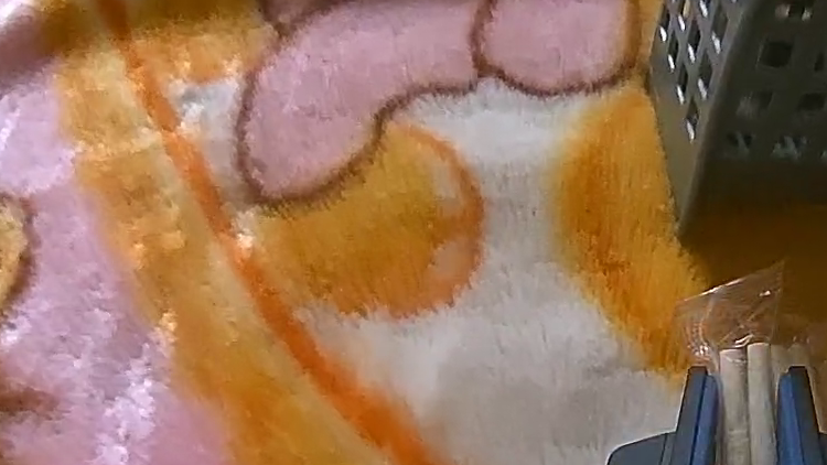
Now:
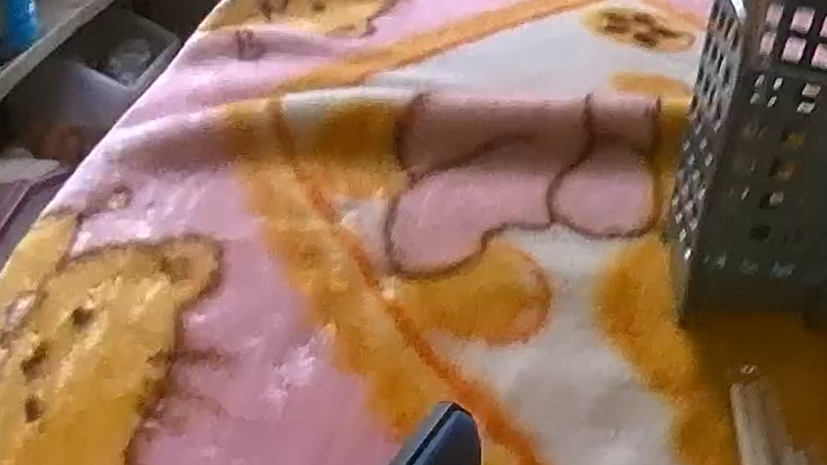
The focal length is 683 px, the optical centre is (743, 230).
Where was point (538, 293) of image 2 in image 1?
[464, 209]
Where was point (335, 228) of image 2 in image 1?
[172, 140]
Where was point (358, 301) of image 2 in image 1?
[203, 264]
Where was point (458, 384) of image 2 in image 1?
[353, 400]
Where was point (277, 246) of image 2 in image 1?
[96, 188]
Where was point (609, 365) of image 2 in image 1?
[580, 330]
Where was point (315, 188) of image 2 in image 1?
[149, 79]
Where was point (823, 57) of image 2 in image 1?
out of view
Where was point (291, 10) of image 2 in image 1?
out of view
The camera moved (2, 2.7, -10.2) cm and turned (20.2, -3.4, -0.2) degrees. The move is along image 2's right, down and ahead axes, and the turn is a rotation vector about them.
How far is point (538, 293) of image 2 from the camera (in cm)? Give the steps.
Same point in image 1: (464, 209)
Lens distortion: too large to triangulate
Depth ~ 26.2 cm
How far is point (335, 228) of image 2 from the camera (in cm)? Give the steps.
Same point in image 1: (172, 140)
Lens distortion: too large to triangulate
Depth ~ 25.3 cm
